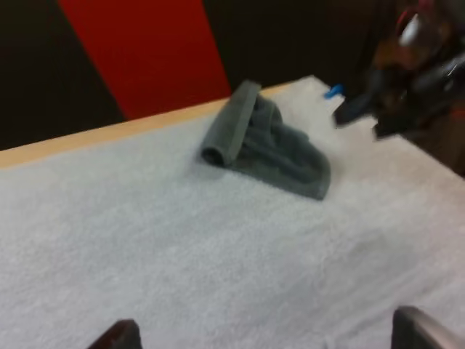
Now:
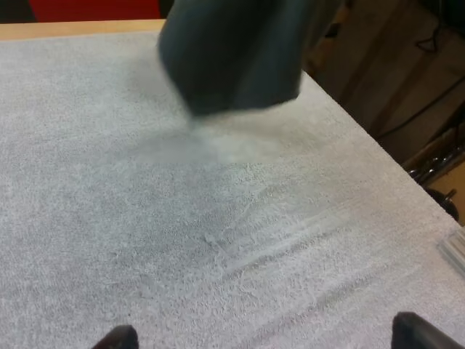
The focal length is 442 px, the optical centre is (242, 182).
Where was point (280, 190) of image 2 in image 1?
[370, 247]
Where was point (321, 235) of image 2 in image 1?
[422, 292]
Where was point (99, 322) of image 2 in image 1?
out of view
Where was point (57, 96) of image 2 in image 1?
[147, 186]
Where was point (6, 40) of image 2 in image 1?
[99, 142]
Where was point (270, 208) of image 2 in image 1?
[362, 268]
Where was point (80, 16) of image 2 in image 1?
[159, 103]
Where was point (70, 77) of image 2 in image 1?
[157, 166]
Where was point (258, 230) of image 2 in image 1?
[352, 293]
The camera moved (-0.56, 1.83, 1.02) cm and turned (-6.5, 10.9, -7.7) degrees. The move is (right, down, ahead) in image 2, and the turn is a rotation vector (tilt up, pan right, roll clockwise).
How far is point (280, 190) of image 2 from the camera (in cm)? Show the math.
Same point in image 1: (370, 247)
Lens distortion: small
Without the rotation = (370, 247) rotated by (6.5, -10.9, 7.7) degrees = (276, 205)
Disparity in y = 205 - 190 = 15 px
Pixels from centre = 205 - 182 = 23 px
Depth = (focal length * move down - pixels from centre * move ahead) / disparity = (442 * 1.83 - 23 * 1.02) / 15 = (808.86 - 23.46) / 15 = 785.4 / 15 = 52.4 cm
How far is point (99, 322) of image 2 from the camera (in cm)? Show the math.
Same point in image 1: out of view, so can't triangulate
Depth ≈ 36.1 cm
